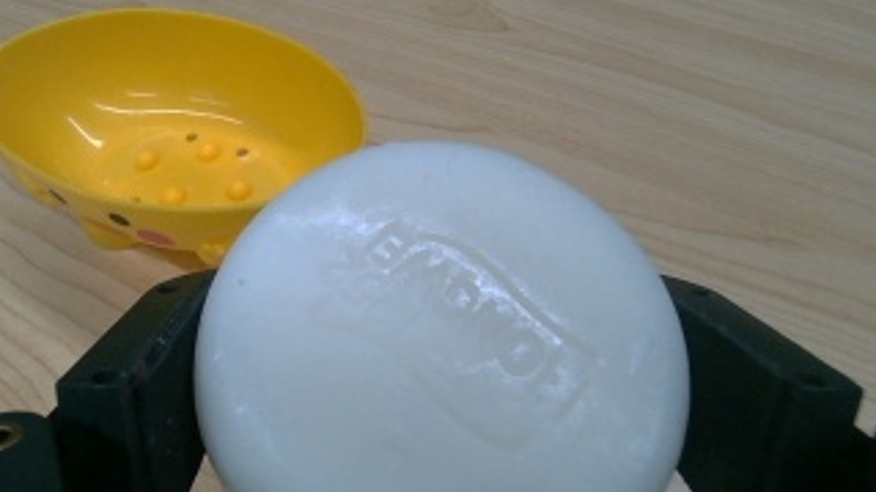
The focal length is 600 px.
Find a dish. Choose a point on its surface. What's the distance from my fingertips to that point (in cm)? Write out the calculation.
Where the fingertips would meet: at (422, 323), depth ≈ 11.2 cm
Dish: at (166, 130), depth ≈ 20.6 cm
Ahead = object depth − fingertip depth = 20.6 − 11.2 = 9.4 cm
Right of the fingertips ≈ -8.1 cm
Down from the fingertips ≈ -6.1 cm
Distance = √(ahead² + right² + down²) = √(9.4² + (-8.1)² + (-6.1)²) = 13.8 cm
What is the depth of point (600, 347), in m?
0.07
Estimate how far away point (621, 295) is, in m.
0.07
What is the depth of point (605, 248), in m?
0.08
